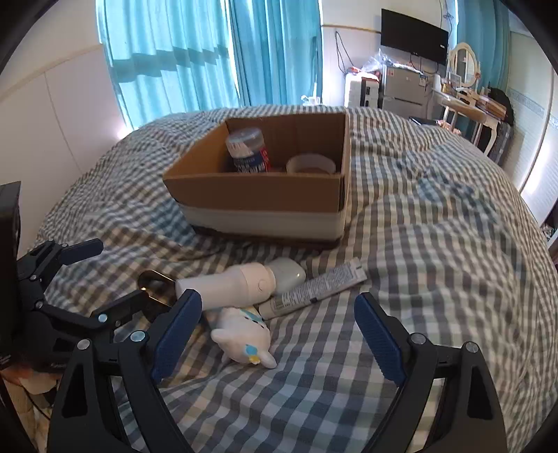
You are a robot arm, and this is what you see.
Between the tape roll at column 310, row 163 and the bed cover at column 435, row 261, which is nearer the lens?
Of the two, the bed cover at column 435, row 261 and the tape roll at column 310, row 163, the one nearest the camera is the bed cover.
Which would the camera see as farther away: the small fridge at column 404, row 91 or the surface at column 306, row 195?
Between the small fridge at column 404, row 91 and the surface at column 306, row 195, the one lying at greater depth is the small fridge at column 404, row 91.
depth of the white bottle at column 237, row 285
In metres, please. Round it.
The distance between the lens and the white bottle at column 237, row 285 is 0.20 m.
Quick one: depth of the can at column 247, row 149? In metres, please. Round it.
In this image, the depth of the can at column 247, row 149 is roughly 0.32 m.
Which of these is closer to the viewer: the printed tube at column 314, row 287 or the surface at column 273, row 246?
Of the printed tube at column 314, row 287 and the surface at column 273, row 246, the shallower in depth is the printed tube at column 314, row 287.
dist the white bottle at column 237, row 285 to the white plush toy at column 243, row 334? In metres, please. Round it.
The estimated distance from the white plush toy at column 243, row 334 to the white bottle at column 237, row 285 is 0.06 m.
